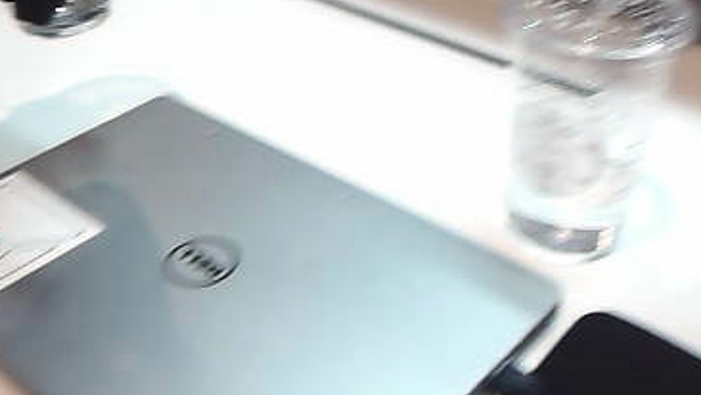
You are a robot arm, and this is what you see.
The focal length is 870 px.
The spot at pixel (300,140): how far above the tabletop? Its height is 0.0 cm.
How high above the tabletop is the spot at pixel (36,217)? It's 1.9 cm up.
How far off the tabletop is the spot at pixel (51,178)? Its height is 2.0 cm.
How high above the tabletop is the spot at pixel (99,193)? It's 1.9 cm up.
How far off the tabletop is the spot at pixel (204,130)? It's 2.0 cm up.
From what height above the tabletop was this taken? The camera is at 32.9 cm.
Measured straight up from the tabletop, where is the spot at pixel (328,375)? Its height is 1.5 cm.
